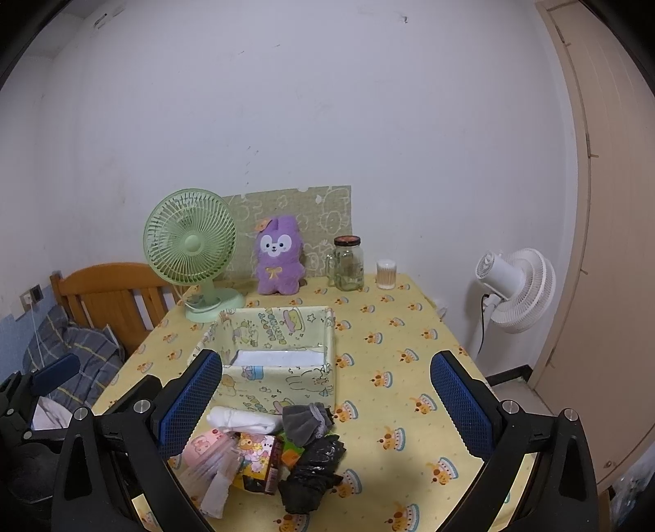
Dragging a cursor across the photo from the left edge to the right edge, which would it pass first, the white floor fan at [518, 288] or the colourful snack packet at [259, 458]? the colourful snack packet
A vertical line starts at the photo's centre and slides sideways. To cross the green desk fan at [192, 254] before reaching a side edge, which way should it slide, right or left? left
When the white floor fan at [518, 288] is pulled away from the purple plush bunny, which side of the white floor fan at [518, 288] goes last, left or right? left
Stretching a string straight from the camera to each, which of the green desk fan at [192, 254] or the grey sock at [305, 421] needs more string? the green desk fan
